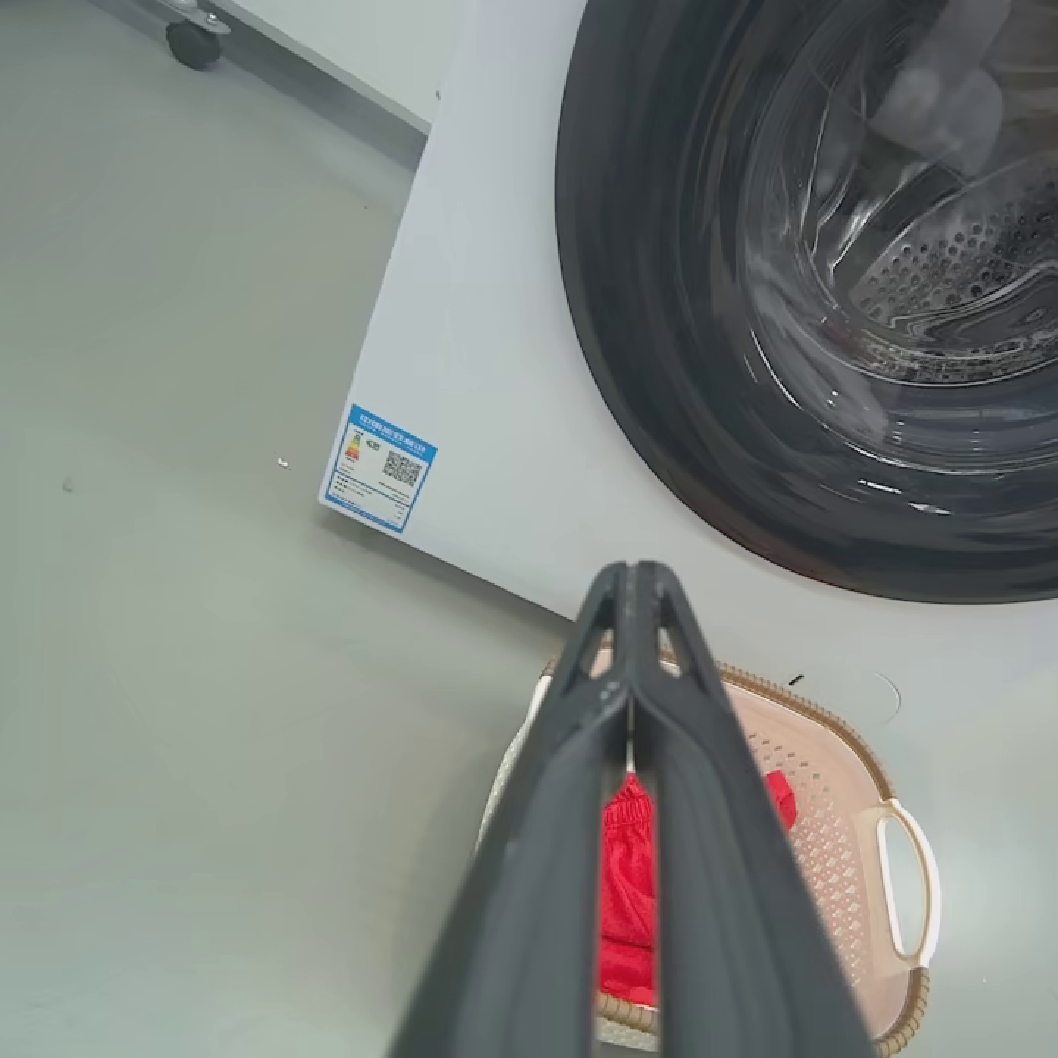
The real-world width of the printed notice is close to 0.070 metres.
